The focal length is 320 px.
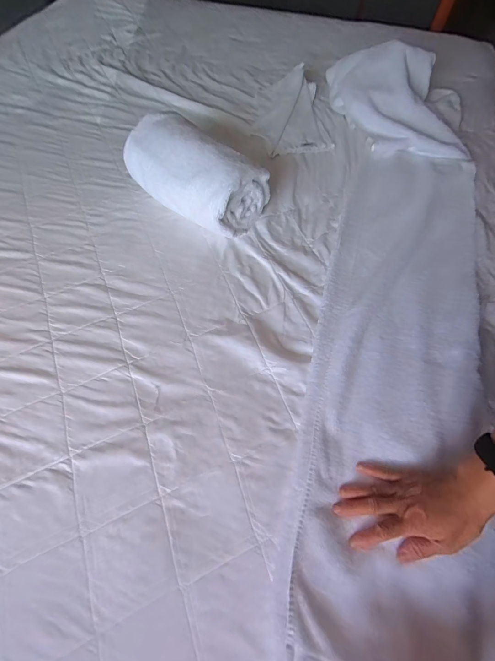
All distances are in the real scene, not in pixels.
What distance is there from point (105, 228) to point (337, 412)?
1.861 ft

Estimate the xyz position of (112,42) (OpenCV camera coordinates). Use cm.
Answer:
(-44.9, -95.4, 102.9)

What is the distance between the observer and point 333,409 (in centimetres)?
45.3

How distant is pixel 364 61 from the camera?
78.5cm

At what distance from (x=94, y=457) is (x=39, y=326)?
0.827 ft

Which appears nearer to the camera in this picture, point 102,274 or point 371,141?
point 102,274

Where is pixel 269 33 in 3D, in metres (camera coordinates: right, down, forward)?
(0.074, -0.992, 1.043)

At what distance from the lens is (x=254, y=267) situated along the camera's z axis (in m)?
0.61

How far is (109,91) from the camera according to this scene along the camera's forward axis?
0.89 meters

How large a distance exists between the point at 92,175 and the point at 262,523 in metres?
0.78

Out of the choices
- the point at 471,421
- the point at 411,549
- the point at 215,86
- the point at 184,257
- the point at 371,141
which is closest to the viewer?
the point at 411,549

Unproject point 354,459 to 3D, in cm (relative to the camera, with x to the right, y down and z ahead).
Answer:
(14.6, 17.6, 43.7)

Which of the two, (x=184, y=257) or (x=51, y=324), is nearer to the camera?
(x=51, y=324)

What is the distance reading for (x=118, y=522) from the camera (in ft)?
1.34

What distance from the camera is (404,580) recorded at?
37.0cm

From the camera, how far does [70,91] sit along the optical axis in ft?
2.92

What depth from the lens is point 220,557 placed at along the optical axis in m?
0.39

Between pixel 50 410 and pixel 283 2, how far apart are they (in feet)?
7.81

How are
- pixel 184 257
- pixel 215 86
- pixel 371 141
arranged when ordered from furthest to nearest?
pixel 215 86, pixel 371 141, pixel 184 257

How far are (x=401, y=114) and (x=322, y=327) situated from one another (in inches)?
23.25

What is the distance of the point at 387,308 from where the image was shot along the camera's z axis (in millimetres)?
534

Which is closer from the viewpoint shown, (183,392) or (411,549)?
(411,549)

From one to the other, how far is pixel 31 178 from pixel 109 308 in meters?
0.43
